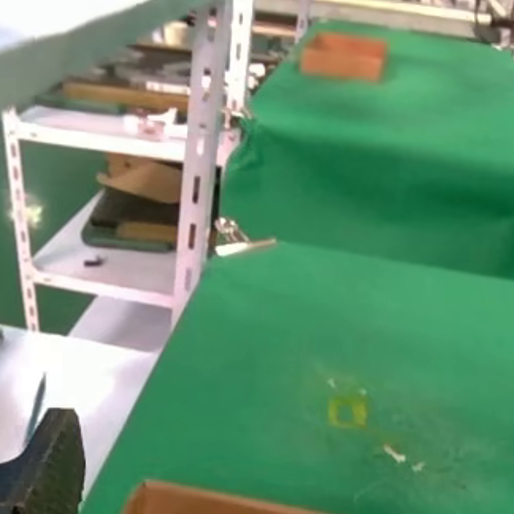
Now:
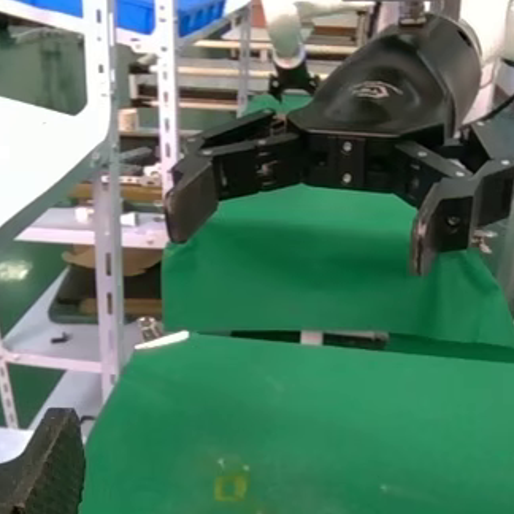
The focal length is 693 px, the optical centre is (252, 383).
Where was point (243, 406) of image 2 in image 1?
[350, 323]
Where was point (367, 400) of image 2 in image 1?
[494, 328]
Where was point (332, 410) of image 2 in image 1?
[455, 335]
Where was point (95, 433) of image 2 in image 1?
[178, 338]
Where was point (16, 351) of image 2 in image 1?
[47, 271]
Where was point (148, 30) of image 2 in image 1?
out of view
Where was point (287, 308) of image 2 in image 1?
[356, 240]
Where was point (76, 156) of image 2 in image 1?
out of view
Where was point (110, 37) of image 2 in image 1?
out of view
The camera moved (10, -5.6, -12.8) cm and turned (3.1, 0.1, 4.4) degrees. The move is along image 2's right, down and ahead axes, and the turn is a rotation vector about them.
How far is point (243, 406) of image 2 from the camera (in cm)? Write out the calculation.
In image 1: (350, 323)
Lens distortion: small
With the camera's turn undone = (350, 323) rotated by (-3.1, -0.1, -4.4) degrees = (345, 353)
Parallax in x = 345 - 243 = 102 px
Pixels from centre = 345 - 252 = 93 px
Depth = (focal length × move right - pixels from centre × move ahead) / parallax = (693 × 10 - 93 × (-12.8)) / 102 = (6930 - (-1190.4)) / 102 = 8120.4 / 102 = 79.6 cm
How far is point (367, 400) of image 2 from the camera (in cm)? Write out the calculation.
In image 1: (494, 328)
Lens distortion: small
With the camera's turn undone = (494, 328) rotated by (-3.1, -0.1, -4.4) degrees = (488, 347)
Parallax in x = 488 - 367 = 121 px
Pixels from centre = 488 - 252 = 236 px
Depth = (focal length × move right - pixels from centre × move ahead) / parallax = (693 × 10 - 236 × (-12.8)) / 121 = (6930 - (-3020.8)) / 121 = 9950.8 / 121 = 82.2 cm
